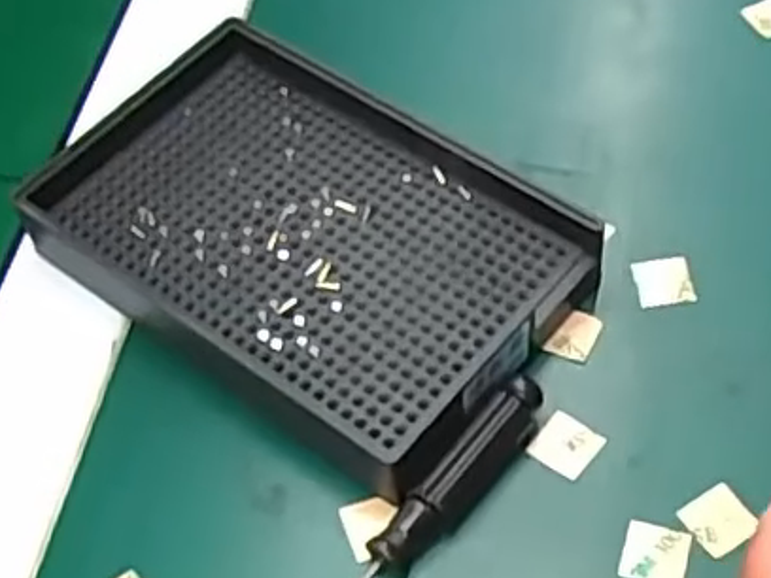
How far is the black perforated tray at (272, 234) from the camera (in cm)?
29.6
